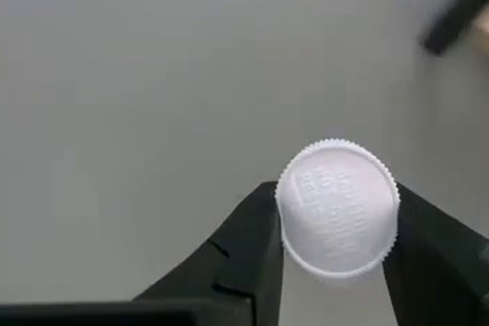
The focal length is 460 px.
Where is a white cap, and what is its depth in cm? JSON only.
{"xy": [336, 188], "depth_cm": 9.4}
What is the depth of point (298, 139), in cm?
19.4
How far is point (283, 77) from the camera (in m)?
0.195
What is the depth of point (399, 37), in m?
0.197
